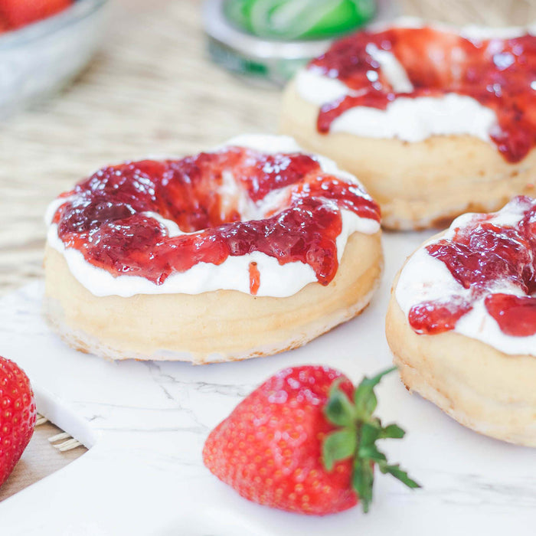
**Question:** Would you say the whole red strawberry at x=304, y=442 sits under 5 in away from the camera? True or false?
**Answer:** false

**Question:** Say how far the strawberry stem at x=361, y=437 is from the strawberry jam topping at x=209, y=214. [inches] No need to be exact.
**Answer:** 4

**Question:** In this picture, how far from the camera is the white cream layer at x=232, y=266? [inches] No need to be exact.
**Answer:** 12

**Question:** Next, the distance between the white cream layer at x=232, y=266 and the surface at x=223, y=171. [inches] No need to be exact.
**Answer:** 2

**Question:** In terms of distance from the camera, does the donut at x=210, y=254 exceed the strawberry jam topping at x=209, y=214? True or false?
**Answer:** false

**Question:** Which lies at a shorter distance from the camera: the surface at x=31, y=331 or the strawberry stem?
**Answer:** strawberry stem

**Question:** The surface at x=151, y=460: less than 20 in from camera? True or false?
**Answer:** true

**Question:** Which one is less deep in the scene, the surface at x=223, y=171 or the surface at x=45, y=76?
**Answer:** surface at x=223, y=171

